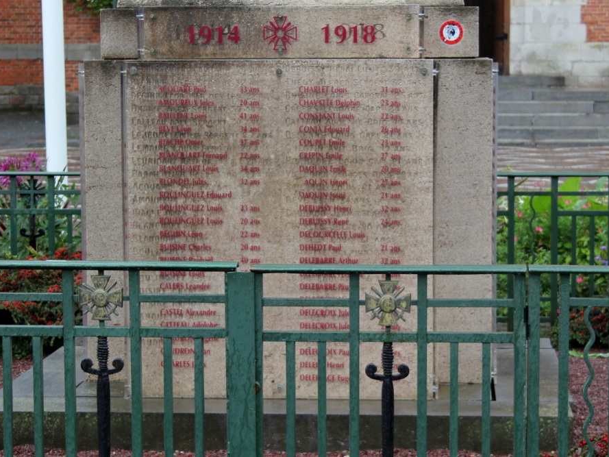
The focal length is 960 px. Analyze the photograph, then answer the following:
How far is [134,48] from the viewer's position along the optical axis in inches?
216

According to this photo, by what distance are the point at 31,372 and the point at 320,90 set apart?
2.59 meters

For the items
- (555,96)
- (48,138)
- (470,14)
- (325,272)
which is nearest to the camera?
(325,272)

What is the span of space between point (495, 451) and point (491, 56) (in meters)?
21.8

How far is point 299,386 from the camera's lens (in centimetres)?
552

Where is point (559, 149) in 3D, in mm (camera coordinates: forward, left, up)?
(18125, -4813, 1488)

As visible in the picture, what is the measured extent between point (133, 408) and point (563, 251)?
19.0ft

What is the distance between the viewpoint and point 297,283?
18.0 ft

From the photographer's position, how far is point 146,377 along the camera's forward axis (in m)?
5.54

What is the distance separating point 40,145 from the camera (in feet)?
63.1

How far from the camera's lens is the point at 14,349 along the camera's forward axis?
7188 mm

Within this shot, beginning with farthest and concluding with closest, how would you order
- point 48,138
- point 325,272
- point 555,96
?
1. point 555,96
2. point 48,138
3. point 325,272

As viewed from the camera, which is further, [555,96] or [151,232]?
[555,96]

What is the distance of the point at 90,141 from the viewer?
5539mm

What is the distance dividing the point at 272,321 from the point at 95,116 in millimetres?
1567

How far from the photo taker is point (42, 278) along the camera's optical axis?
24.6 feet

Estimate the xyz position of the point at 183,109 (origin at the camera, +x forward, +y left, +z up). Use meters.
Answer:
(5.46, 0.69, 0.68)

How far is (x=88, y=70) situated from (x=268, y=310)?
5.67 feet

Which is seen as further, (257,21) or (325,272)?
(257,21)

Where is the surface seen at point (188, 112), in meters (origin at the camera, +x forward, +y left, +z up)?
(5.46, 0.66, 0.66)

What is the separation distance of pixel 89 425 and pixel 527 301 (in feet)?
8.28

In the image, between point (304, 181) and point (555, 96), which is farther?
point (555, 96)

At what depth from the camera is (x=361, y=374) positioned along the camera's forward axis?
547cm
